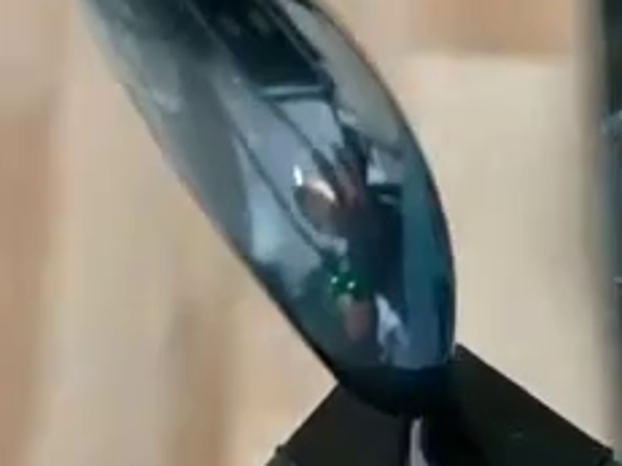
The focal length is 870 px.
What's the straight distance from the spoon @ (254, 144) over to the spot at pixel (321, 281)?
1.4 cm
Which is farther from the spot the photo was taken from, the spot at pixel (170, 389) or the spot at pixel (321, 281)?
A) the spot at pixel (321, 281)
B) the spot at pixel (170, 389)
B
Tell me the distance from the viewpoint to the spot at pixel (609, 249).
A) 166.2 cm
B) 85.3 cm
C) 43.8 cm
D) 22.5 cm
D
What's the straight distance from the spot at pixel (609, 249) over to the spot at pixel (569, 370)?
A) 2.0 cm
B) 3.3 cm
B
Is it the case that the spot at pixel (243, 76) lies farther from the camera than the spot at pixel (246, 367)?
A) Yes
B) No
B
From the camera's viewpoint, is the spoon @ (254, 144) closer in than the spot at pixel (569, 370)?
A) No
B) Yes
B
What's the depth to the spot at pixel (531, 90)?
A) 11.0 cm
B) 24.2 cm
B
